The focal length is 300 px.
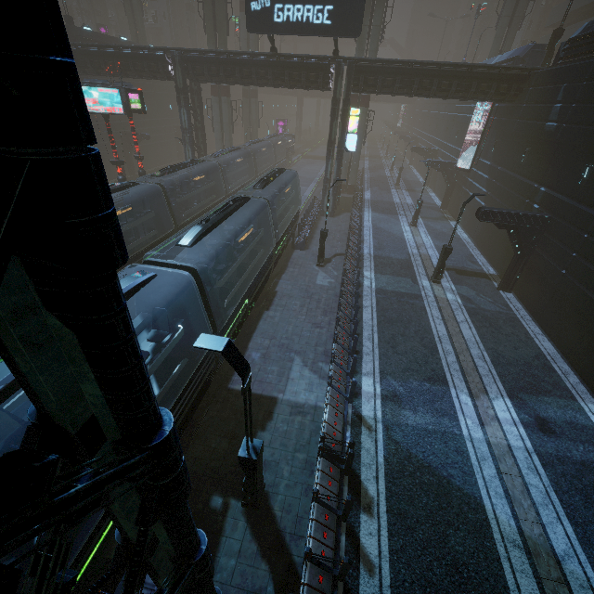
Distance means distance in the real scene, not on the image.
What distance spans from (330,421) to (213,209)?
19511 mm

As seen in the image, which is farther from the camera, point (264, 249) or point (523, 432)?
point (264, 249)

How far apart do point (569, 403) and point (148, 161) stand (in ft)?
162

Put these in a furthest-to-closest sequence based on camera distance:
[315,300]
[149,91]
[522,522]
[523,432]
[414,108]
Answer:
1. [414,108]
2. [149,91]
3. [315,300]
4. [523,432]
5. [522,522]

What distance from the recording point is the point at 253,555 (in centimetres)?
726

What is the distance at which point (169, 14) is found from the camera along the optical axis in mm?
55312

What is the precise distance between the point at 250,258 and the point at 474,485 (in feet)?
43.6

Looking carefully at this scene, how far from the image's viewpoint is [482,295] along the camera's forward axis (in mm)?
18281

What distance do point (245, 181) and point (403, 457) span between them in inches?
1168

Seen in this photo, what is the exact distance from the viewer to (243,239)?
491 inches

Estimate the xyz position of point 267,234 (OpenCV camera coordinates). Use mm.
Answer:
(-1647, -3530, 16734)

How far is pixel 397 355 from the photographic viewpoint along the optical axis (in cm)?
1339

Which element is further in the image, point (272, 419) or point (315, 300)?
point (315, 300)

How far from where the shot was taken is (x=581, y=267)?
44.5 feet

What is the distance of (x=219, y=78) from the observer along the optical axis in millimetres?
24391

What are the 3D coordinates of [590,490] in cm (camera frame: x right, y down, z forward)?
(892, 587, 902)

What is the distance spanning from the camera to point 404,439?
1004 cm

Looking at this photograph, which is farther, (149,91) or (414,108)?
(414,108)

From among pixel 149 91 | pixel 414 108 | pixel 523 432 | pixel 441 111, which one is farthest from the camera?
pixel 414 108

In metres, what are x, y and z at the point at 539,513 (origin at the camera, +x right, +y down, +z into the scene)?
(6.89, 6.15, 8.43)

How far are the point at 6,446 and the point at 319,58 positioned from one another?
2820 centimetres

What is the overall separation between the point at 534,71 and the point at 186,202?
2613 cm

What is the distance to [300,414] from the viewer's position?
34.8 feet
